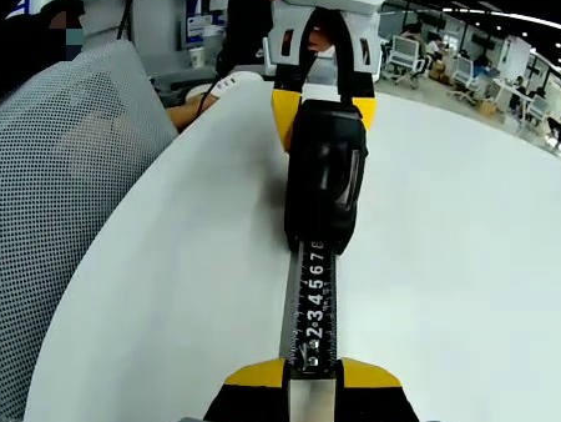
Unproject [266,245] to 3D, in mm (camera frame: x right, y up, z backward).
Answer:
(-10, -24, -183)

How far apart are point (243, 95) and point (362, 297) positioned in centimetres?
40.3

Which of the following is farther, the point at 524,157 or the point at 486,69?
the point at 486,69

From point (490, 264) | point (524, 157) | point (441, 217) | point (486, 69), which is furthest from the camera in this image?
point (486, 69)

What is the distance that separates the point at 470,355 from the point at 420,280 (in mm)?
64

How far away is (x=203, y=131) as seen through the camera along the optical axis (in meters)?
0.32

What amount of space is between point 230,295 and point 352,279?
78mm

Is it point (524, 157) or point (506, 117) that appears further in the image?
point (506, 117)

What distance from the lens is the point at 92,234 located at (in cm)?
20.7

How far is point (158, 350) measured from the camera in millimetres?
123

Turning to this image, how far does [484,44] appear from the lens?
3256mm

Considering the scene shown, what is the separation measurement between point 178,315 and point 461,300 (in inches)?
7.36

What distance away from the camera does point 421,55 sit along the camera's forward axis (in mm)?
3499

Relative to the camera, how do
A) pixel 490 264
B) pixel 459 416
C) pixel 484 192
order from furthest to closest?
pixel 484 192, pixel 490 264, pixel 459 416

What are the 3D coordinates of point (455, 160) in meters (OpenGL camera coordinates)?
(0.233, 0.073, -0.295)

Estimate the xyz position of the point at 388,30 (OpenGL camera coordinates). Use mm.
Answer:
(1942, 3586, -3960)

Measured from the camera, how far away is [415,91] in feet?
10.82

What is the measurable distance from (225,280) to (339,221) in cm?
8.0

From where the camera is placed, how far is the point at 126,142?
0.25m

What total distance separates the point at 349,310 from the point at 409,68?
4318mm

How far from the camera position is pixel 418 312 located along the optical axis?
140 millimetres

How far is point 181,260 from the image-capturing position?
6.75 inches

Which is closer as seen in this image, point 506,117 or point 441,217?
point 441,217
